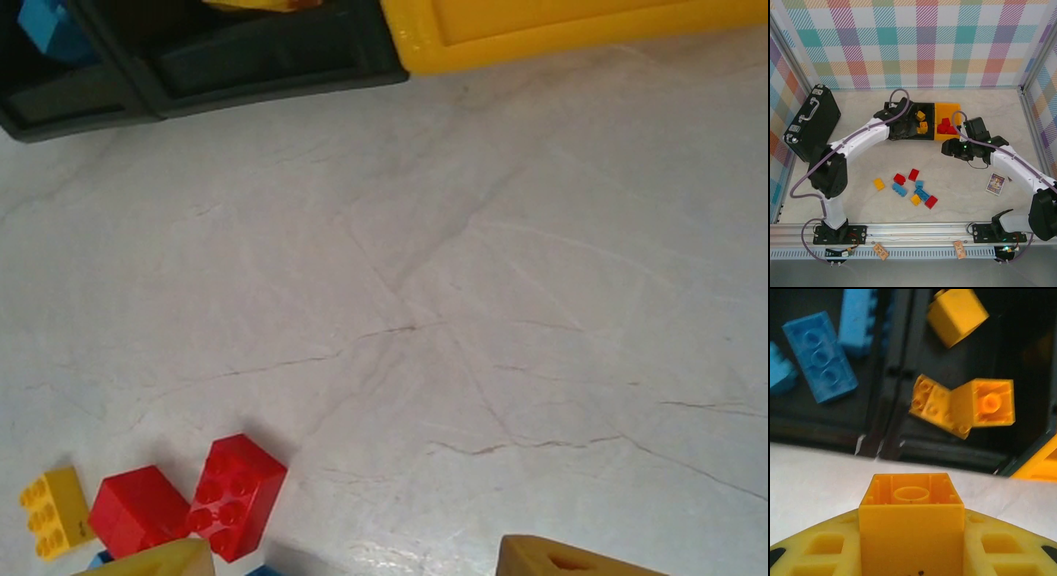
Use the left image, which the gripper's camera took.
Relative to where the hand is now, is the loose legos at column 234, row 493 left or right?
Left.
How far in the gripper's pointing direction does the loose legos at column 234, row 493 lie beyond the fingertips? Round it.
13 centimetres.
